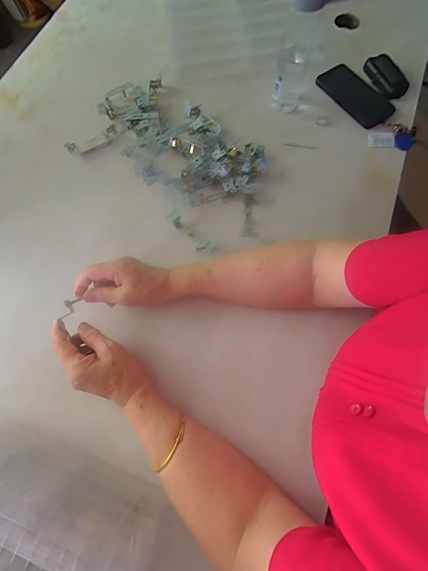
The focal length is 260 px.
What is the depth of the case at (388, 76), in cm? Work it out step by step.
Endpoints: (369, 57), (402, 96)
Physical size ≈ 10.6 cm
Apparent size = sqrt((402 - 369)^2 + (96 - 57)^2) = 51 px
Depth = focal length * physical size / apparent size = 260 * 10.6 / 51 = 54.0 cm
